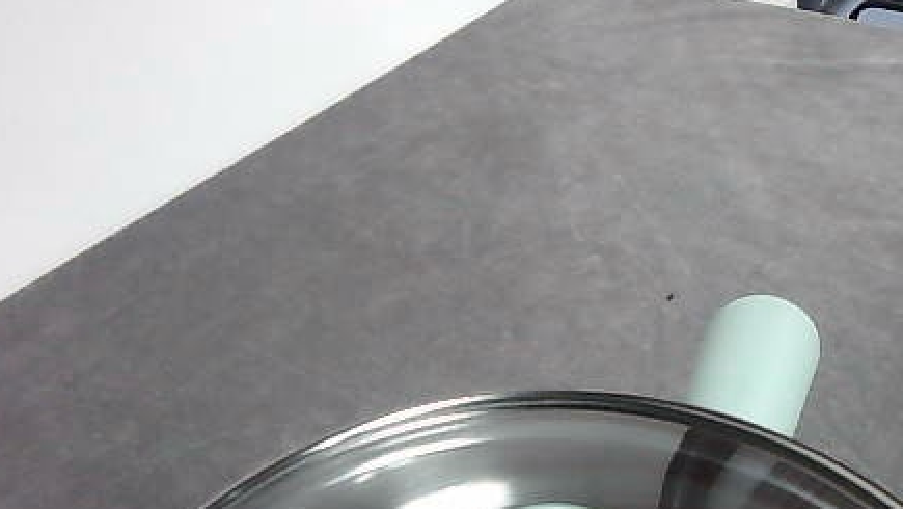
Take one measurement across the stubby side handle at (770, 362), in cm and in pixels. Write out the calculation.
Real size ≈ 3.1 cm
Opposite edges: (704, 340), (814, 377)
Size in pixels = sqrt((814 - 704)^2 + (377 - 340)^2) = 116 px
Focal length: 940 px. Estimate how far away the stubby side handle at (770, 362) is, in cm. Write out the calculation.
Depth = focal length * real size / size in pixels = 940 * 3.1 / 116 = 25.1 cm
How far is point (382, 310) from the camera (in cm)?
46.2
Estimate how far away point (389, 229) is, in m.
0.52
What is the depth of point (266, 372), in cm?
42.9
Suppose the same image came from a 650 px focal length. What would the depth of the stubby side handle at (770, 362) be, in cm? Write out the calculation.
Depth = focal length * real size / size in pixels = 650 * 3.1 / 116 = 17.4 cm
